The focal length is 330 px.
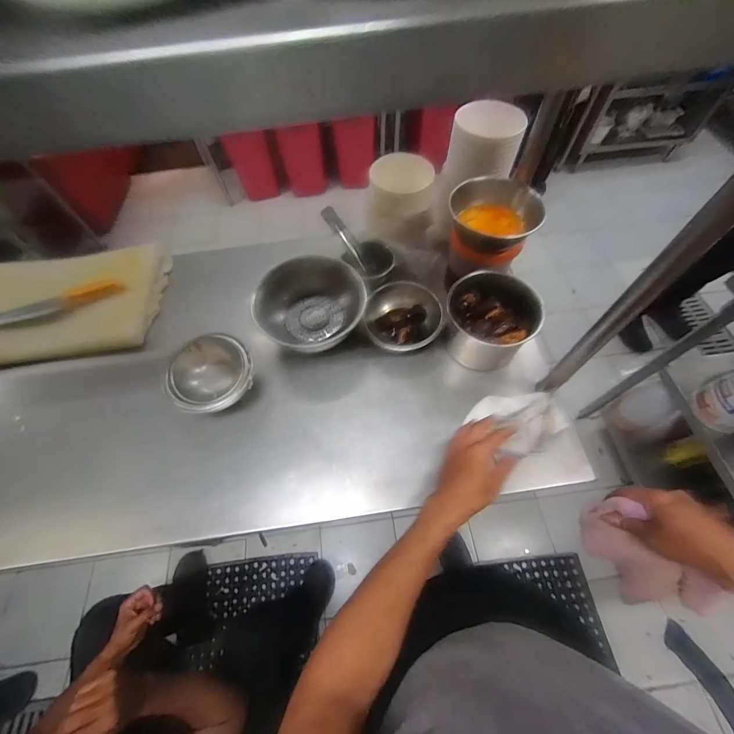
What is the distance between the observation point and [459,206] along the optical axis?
626 millimetres

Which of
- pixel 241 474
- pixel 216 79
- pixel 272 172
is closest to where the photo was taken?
pixel 241 474

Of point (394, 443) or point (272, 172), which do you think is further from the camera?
point (272, 172)

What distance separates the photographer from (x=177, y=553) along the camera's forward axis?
1.285 metres

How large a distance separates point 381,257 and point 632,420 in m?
1.219

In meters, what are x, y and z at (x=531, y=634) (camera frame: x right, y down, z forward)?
(0.169, 0.275, 0.336)

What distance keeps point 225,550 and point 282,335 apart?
3.438 feet

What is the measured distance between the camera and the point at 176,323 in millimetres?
780

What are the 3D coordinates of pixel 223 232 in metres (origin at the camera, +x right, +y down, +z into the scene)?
(-1.022, -0.956, 2.328)

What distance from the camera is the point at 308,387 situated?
0.680 meters

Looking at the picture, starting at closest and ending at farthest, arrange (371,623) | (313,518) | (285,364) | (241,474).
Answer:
(371,623), (313,518), (241,474), (285,364)

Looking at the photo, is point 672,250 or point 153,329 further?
point 153,329

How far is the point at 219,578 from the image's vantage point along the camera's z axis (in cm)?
124.9

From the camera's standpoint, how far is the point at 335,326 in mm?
730

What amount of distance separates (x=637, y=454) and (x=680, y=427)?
0.207 m

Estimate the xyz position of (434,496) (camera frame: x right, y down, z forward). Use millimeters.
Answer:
(90, 175, 441)

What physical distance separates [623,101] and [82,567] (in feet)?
11.991

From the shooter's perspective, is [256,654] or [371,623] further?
[256,654]

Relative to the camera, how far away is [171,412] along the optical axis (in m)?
0.629

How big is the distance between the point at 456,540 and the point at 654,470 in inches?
31.36

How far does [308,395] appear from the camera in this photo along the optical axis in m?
0.671

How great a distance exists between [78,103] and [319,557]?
1.803 metres

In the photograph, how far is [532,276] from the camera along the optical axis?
1909mm
